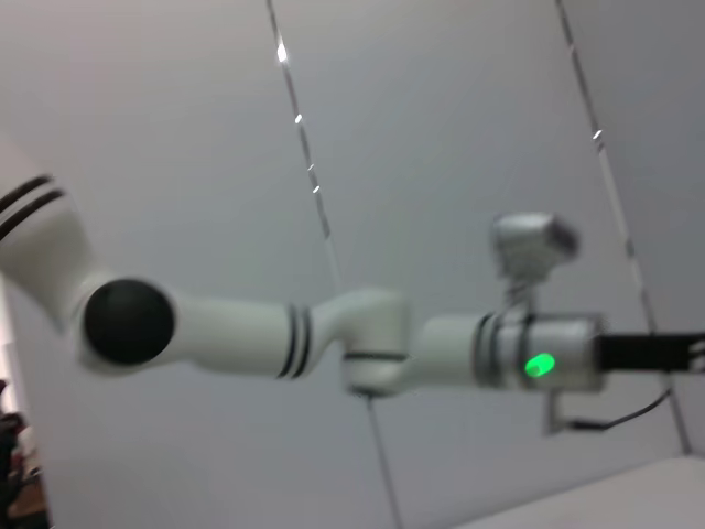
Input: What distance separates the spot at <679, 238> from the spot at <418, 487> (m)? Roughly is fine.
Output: 0.46
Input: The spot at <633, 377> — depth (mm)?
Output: 947
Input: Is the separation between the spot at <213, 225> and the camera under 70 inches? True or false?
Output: True.
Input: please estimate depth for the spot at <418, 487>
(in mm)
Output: 900
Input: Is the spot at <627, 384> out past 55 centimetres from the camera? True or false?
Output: True.
